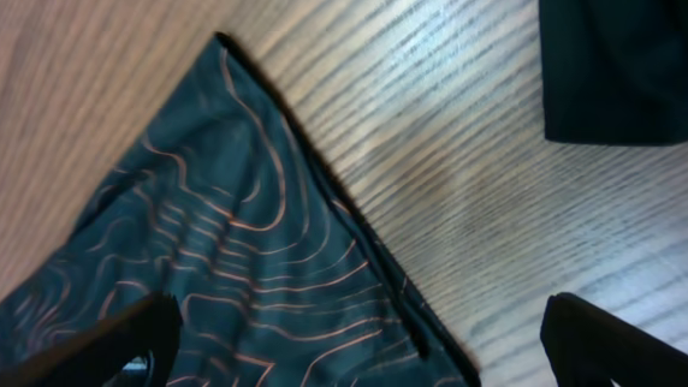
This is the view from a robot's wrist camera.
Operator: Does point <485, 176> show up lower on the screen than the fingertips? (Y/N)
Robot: N.
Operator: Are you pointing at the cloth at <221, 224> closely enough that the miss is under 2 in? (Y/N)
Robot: N.
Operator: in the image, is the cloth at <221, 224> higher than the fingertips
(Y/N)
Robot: Y.
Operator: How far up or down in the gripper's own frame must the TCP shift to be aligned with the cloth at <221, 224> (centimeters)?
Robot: 4.4 cm down.
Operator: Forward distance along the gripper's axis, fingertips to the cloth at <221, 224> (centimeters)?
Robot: 10.8 cm.
